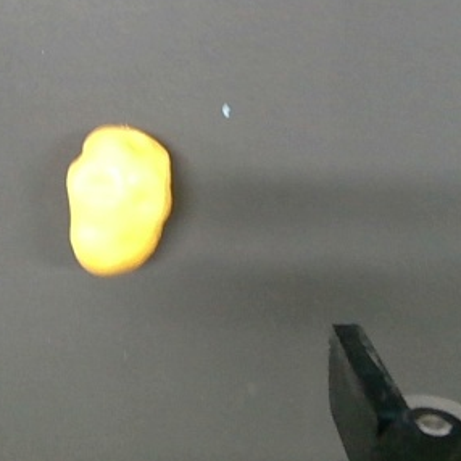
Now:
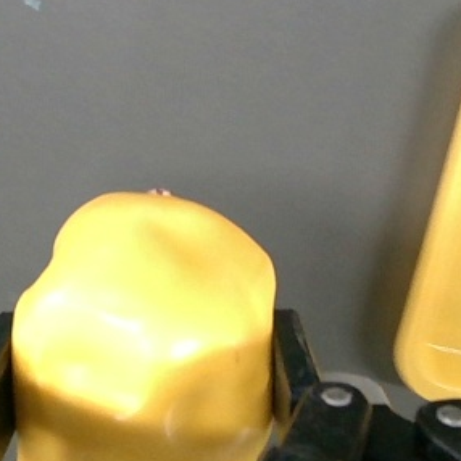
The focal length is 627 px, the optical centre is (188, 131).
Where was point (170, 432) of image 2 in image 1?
out of view
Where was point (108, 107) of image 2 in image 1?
[314, 191]
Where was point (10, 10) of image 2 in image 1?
[209, 122]
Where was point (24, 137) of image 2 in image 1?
[240, 236]
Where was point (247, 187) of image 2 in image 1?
[454, 238]
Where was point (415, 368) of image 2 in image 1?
out of view
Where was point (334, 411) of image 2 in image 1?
on the gripper
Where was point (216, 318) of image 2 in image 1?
out of view
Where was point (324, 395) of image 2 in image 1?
on the gripper
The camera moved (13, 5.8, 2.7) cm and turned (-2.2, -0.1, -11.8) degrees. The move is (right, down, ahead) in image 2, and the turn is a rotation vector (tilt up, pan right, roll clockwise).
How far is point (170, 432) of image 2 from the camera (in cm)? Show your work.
Match in image 1: out of view, so can't triangulate
Depth ≈ 13.4 cm
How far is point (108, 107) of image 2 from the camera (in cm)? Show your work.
Match in image 1: (314, 191)
Lens distortion: small
Corrected for the turn = (314, 191) rotated by (2.2, 0.1, 11.8) degrees = (302, 191)
Shift in x = 302 - 108 = 194 px
Pixels from centre = 302 - 188 = 114 px
Depth = (focal length × move right - pixels from centre × move ahead) / shift = (627 × 13 - 114 × 2.7) / 194 = (8151 - 307.8) / 194 = 7843.2 / 194 = 40.4 cm
